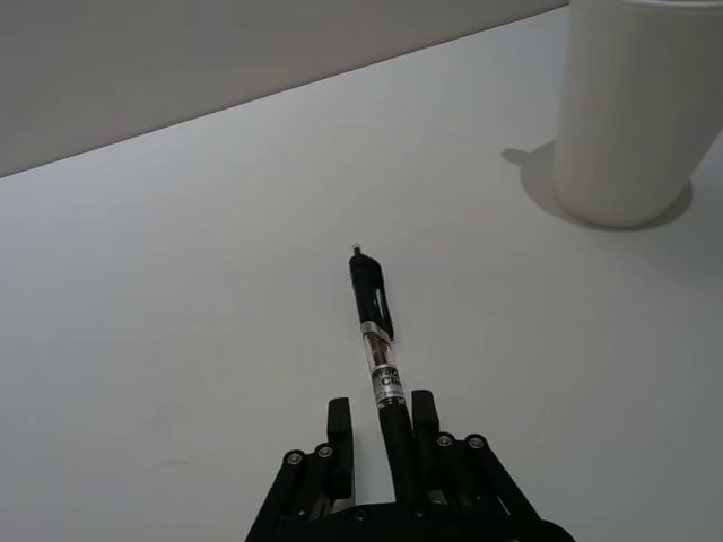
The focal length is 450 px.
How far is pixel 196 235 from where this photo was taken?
26.8 centimetres

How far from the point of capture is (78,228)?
0.912ft

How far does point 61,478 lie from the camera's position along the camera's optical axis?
179mm

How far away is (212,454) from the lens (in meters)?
0.18

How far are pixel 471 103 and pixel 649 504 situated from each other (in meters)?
0.28

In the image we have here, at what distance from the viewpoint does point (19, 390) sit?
206 millimetres

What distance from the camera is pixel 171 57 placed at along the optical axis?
34.2 cm

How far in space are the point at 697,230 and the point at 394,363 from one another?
168 mm

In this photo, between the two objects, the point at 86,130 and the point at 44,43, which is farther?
the point at 86,130

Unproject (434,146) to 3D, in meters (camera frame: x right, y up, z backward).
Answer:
(0.049, 0.081, -0.306)

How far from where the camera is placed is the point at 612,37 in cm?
16.5

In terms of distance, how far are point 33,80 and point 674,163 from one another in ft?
1.32

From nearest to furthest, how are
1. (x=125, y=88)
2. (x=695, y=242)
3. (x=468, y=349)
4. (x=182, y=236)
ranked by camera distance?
(x=468, y=349) → (x=695, y=242) → (x=182, y=236) → (x=125, y=88)

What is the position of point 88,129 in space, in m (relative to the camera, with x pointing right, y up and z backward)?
(-0.219, 0.108, -0.351)

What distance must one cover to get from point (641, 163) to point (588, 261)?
0.165 feet

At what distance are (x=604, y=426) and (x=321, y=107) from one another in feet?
0.98

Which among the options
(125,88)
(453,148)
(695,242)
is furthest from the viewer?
(125,88)

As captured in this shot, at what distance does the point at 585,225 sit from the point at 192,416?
0.22m

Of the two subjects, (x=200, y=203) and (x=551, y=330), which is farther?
(x=200, y=203)

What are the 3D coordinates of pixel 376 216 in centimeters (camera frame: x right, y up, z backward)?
(0.8, 2.8, -26.2)

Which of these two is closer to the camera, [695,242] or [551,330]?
[551,330]

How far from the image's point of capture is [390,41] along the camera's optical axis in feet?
1.32

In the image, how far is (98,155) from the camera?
1.132 feet
